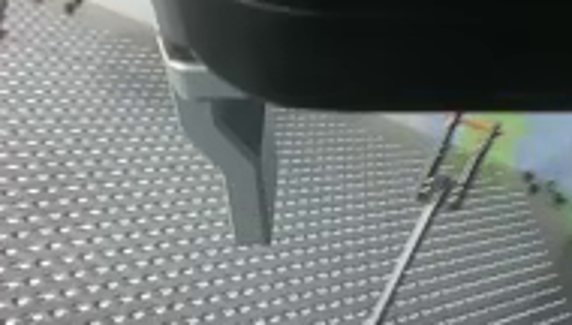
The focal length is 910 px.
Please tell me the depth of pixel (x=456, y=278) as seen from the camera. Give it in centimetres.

71.3 centimetres

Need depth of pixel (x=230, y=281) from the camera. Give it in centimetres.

59.8 centimetres

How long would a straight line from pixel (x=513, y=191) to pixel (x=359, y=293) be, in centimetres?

33.5 centimetres

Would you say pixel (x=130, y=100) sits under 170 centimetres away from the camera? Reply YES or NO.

YES

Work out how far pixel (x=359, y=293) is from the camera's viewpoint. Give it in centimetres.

64.2 centimetres

